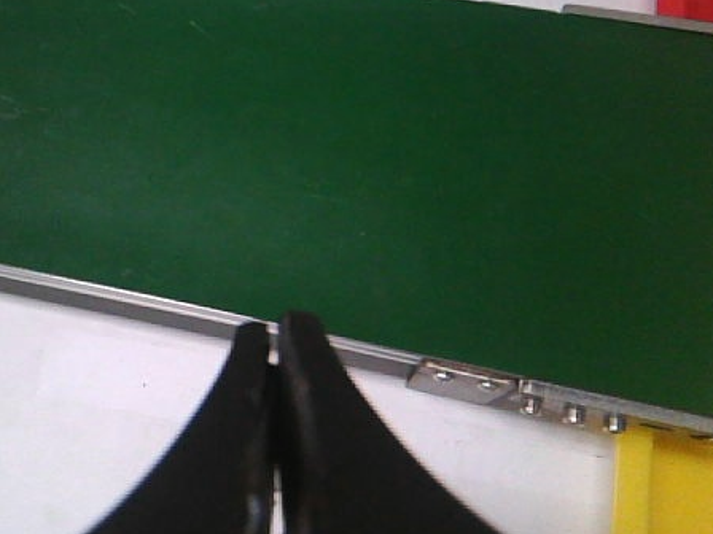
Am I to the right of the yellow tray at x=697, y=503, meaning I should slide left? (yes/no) No
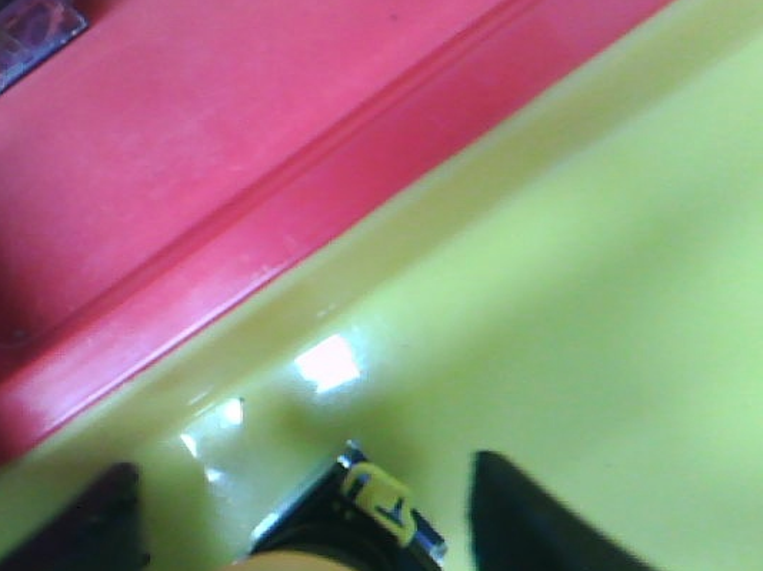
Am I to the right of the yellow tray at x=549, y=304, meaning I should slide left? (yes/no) No
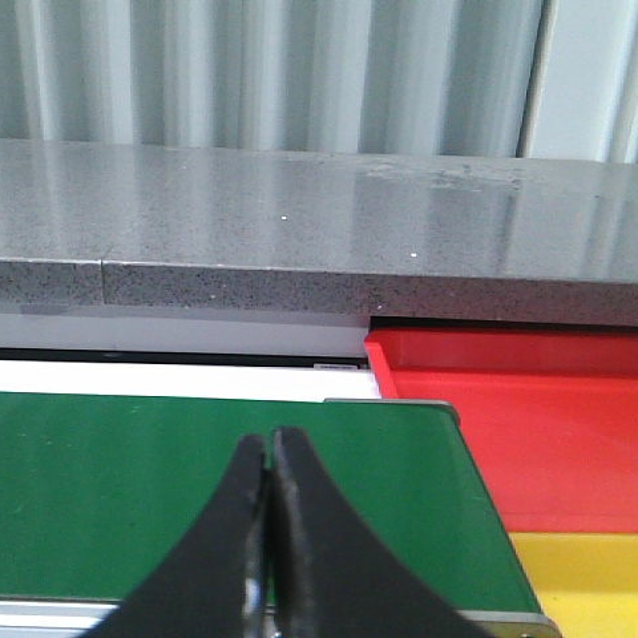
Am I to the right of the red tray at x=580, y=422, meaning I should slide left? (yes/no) No
